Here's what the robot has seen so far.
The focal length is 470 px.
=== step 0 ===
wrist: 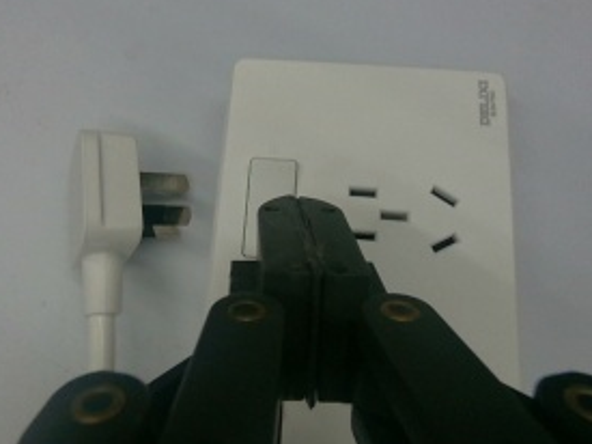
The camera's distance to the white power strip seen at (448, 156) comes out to 13.9 centimetres.
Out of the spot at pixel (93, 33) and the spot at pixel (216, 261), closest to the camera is the spot at pixel (216, 261).
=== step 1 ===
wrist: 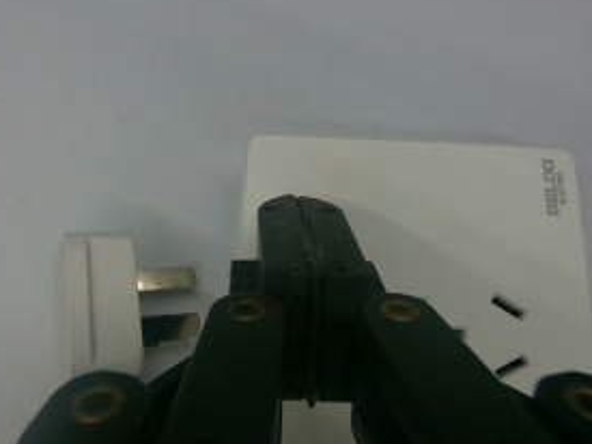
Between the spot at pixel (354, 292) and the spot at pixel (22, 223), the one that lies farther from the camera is the spot at pixel (22, 223).
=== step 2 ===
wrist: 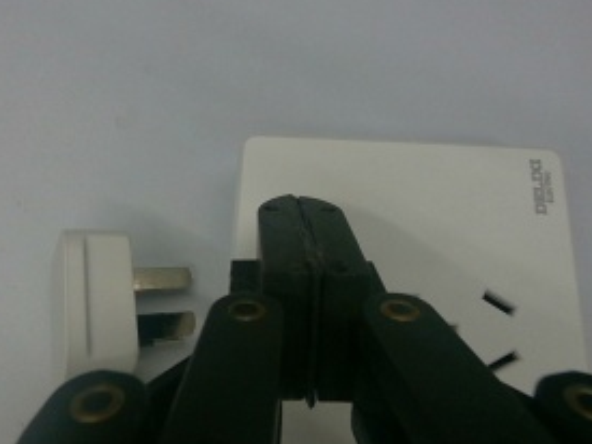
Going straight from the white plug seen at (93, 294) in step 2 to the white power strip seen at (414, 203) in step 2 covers 8.0 centimetres.
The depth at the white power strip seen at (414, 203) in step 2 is 12.1 centimetres.
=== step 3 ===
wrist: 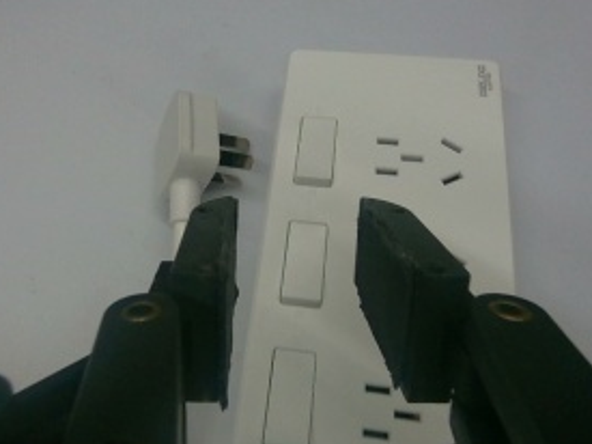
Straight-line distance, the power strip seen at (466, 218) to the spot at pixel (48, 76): 20.2 centimetres.
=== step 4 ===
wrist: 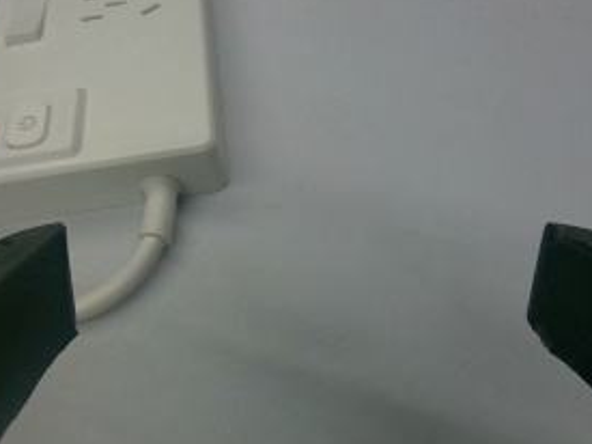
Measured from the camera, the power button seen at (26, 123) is 14.6 centimetres away.
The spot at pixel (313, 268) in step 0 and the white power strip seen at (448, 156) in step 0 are 7.8 centimetres apart.
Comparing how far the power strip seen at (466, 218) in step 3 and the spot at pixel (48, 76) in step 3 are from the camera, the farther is the spot at pixel (48, 76) in step 3.
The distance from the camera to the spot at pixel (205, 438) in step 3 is 16.2 centimetres.
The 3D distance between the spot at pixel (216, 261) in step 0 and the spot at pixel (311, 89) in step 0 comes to 5.9 centimetres.
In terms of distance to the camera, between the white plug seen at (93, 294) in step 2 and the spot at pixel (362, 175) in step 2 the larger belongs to the spot at pixel (362, 175) in step 2.
